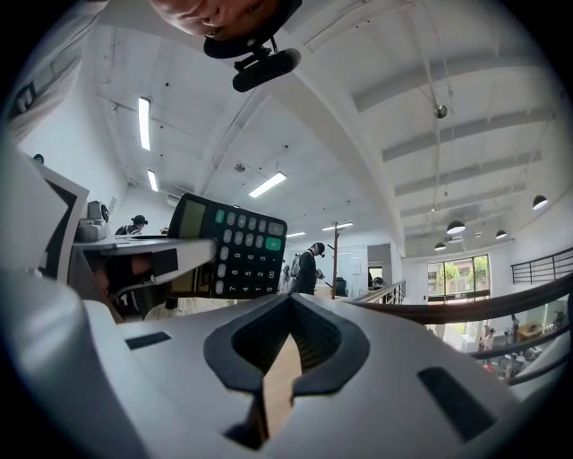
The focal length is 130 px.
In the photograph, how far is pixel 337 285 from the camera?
476.3 cm

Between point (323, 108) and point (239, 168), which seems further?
point (239, 168)

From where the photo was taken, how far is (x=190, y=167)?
3.166m

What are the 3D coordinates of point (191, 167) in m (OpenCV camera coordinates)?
(-2.799, -1.729, 3.162)

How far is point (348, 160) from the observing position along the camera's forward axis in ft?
3.638

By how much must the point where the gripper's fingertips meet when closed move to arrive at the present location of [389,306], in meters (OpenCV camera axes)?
(0.472, 0.313, 0.393)

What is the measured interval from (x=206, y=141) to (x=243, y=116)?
1.112 metres

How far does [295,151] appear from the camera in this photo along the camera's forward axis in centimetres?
284.2

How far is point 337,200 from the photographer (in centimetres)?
455.8

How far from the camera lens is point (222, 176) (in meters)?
3.776

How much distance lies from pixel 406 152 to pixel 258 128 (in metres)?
3.192

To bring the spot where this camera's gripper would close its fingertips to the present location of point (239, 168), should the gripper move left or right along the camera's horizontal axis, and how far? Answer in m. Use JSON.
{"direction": "left", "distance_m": 0.935}

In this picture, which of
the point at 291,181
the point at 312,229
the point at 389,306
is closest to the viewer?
the point at 389,306

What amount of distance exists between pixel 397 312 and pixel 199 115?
3.521 metres

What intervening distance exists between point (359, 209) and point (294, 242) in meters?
3.553

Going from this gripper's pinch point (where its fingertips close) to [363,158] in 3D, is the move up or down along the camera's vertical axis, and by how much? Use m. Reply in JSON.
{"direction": "up", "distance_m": 0.697}

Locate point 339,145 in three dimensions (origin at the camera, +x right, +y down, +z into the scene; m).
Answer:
(0.414, -0.682, 0.985)

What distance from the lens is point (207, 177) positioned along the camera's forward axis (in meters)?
3.637

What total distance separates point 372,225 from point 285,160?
160.67 inches

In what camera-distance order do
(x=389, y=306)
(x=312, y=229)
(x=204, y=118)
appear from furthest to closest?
(x=312, y=229)
(x=204, y=118)
(x=389, y=306)

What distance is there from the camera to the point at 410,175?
2.832m

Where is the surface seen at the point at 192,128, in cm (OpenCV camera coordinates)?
(-199.0, -202.6, 203.2)

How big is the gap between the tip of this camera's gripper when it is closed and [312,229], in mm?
6622

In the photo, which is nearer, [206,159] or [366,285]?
[206,159]

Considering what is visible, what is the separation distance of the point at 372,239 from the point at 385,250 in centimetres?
64.9

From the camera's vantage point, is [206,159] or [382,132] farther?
[206,159]

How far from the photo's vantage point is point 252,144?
105.82 inches
